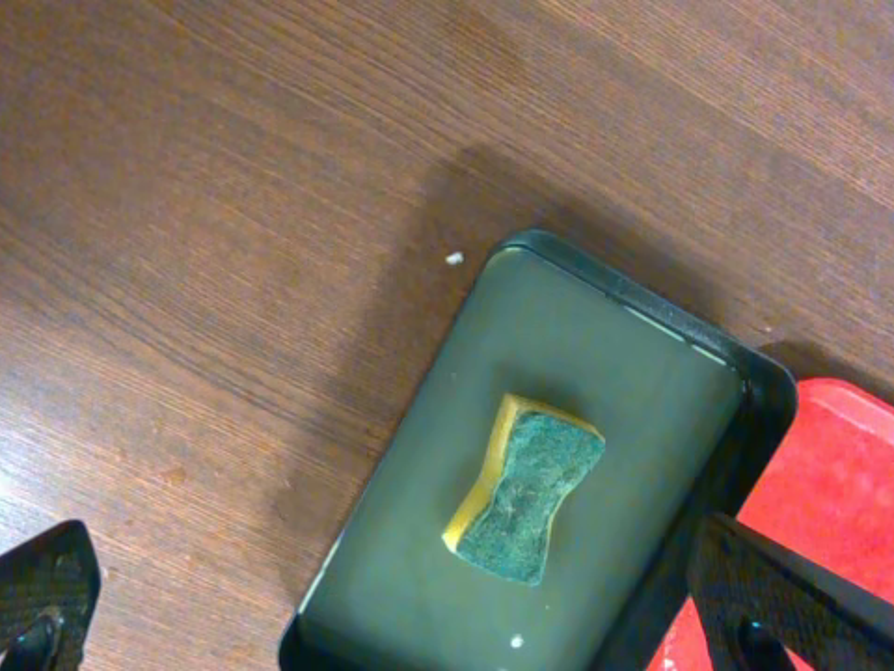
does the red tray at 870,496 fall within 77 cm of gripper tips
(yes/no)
Yes
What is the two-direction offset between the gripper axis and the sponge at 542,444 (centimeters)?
7.7 cm right / 12.2 cm down
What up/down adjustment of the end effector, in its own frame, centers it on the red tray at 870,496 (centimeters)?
18.0 cm down
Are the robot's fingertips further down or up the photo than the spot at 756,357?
Down
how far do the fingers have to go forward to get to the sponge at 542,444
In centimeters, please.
19.4 cm
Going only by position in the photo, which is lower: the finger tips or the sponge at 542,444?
The finger tips
